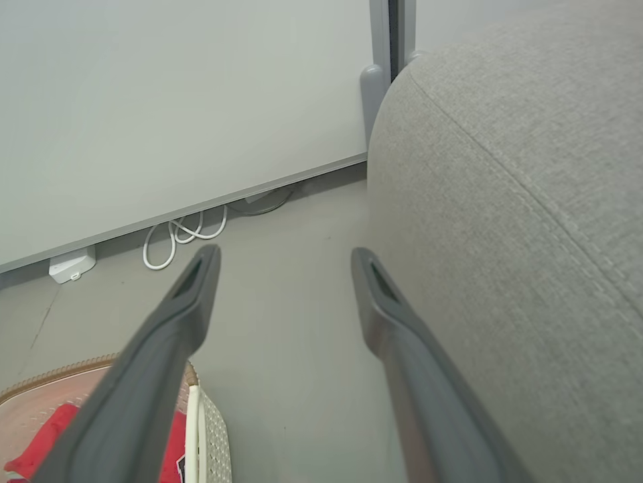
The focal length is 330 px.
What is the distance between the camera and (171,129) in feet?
1.744

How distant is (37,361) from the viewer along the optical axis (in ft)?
1.764

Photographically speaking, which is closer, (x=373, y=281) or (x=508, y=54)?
(x=373, y=281)

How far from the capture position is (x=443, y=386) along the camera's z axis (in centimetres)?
6.5

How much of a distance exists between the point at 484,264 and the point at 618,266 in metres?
0.058

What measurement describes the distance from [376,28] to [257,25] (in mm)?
186

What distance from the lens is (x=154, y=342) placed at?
68 mm

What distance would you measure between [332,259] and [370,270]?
19.77 inches

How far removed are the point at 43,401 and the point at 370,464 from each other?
0.396m

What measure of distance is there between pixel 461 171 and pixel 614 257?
0.303 ft

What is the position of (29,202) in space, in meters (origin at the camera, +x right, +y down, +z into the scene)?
(-0.550, -0.073, 0.549)

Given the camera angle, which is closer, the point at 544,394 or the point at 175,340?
the point at 175,340

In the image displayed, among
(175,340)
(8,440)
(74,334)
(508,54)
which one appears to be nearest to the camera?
(175,340)

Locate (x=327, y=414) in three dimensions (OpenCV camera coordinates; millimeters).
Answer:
(6, 223, 423)

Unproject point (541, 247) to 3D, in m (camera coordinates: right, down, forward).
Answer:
(0.098, 0.003, 0.154)

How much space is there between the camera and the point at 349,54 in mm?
528

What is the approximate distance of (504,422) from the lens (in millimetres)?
171

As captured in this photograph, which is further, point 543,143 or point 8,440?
point 8,440

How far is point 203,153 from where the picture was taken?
0.576m

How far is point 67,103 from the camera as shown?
0.459 meters

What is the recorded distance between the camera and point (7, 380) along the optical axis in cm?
51.9

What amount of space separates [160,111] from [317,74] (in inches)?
10.43

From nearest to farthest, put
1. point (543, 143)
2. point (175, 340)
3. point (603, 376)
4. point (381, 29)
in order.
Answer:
point (175, 340) < point (603, 376) < point (543, 143) < point (381, 29)
